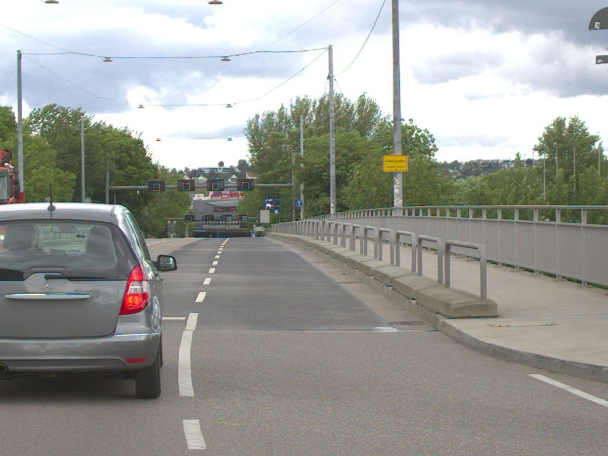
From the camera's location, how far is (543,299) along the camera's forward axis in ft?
83.3

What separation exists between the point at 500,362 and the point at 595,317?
4.82 metres

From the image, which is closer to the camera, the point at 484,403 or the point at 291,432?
the point at 291,432

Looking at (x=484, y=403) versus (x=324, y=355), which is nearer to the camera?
(x=484, y=403)

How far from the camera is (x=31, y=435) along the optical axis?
11887 millimetres

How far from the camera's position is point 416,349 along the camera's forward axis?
18.9 meters

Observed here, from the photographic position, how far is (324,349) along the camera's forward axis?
61.7ft

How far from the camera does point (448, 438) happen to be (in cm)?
1191

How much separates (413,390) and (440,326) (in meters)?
8.12

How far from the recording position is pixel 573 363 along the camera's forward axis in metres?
16.1

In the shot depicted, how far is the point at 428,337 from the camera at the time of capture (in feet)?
68.4

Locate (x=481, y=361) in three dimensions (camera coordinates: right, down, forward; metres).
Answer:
(1.78, 1.34, 17.52)

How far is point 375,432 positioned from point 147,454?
1.82 meters

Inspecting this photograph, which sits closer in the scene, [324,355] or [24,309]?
[24,309]

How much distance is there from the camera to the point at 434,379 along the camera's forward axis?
15787 mm

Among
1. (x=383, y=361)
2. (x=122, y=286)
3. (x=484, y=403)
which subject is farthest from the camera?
(x=383, y=361)

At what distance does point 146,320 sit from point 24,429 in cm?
123

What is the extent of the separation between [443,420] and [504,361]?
15.6 feet

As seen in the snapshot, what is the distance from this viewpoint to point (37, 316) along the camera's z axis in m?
12.7

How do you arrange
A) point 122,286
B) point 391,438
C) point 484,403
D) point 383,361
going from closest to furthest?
point 391,438 < point 122,286 < point 484,403 < point 383,361

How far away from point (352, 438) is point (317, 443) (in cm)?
33

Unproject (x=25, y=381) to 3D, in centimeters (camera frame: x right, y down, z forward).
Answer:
(-203, 112, 1259)

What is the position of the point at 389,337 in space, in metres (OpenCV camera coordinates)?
(1.02, 1.29, 20.61)
